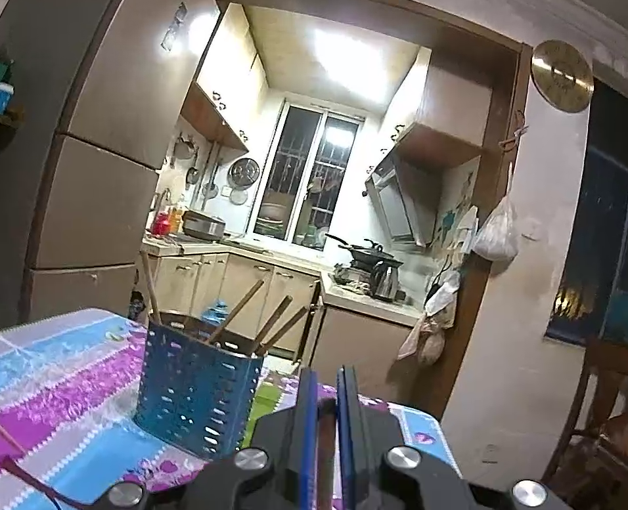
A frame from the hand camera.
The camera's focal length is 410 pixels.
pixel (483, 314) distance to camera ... 150.4 centimeters
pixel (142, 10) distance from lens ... 93.5 centimeters
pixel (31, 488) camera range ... 25.6 centimeters
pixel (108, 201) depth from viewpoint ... 112.4 centimeters
